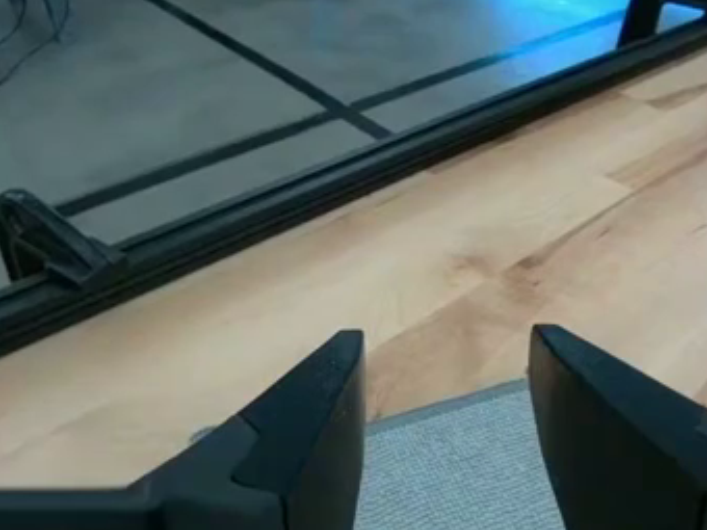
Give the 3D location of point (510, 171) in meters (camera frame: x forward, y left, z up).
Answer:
(0.414, -0.098, 0.059)

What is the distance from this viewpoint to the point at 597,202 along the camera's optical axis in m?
0.389

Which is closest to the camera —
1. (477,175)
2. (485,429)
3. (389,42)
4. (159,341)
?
(485,429)

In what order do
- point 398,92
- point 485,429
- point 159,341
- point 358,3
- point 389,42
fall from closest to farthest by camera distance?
point 485,429
point 159,341
point 398,92
point 389,42
point 358,3

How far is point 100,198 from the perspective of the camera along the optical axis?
1.881m

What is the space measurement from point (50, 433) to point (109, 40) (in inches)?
112.67

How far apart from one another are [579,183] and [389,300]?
16.1cm

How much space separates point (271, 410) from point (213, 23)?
3.149 m

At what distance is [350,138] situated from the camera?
2.170 metres

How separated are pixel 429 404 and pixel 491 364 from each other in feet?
0.135

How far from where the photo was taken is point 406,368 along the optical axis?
11.28 inches

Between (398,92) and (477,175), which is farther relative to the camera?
(398,92)

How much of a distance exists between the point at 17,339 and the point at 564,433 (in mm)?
264

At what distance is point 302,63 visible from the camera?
2628 millimetres

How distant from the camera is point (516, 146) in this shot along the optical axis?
438 mm

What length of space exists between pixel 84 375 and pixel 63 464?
4.2 cm

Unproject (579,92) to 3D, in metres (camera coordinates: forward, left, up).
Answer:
(0.495, -0.170, 0.130)

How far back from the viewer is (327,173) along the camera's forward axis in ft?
1.283

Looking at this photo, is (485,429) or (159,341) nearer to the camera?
(485,429)

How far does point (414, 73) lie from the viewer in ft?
8.432

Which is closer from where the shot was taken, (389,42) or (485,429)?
(485,429)

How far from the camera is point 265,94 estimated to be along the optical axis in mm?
2411

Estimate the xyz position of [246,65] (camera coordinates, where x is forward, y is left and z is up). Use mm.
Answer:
(2625, 416, 782)
